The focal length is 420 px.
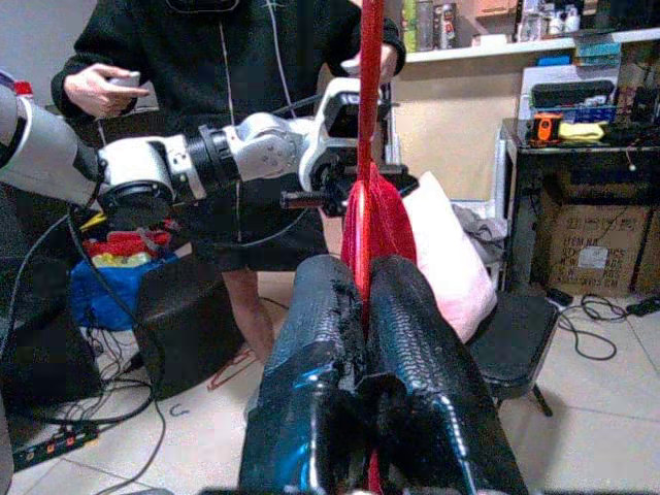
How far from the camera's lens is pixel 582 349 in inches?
50.61

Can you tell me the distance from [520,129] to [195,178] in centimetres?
135.0

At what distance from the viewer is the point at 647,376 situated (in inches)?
45.52

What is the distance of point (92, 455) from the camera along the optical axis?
1080 millimetres

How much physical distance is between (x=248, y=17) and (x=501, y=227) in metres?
1.003

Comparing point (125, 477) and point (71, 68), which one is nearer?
point (71, 68)

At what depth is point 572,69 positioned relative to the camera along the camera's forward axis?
1.470m

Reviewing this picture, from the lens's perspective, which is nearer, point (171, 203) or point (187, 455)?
point (171, 203)

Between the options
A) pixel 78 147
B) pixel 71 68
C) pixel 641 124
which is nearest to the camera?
pixel 78 147

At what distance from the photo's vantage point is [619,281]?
148.7cm

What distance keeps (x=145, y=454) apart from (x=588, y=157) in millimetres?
1475

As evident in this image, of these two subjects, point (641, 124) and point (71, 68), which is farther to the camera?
point (641, 124)

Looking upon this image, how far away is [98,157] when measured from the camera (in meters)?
0.371

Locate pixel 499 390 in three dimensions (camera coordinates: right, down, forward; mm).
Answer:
(336, 290, 820)

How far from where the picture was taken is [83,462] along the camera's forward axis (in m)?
1.066

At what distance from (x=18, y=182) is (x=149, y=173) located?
0.096 m

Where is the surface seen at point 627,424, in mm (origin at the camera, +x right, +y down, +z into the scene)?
(745, 452, 1039)

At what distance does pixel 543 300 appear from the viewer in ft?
3.348

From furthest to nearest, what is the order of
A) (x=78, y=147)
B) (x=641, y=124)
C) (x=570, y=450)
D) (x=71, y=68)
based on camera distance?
(x=641, y=124), (x=570, y=450), (x=71, y=68), (x=78, y=147)

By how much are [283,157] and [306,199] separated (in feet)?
0.207

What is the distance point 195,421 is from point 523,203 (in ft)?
3.865

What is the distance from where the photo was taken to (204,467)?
40.50 inches

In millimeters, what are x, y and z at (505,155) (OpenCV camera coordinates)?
(643, -326, 1515)
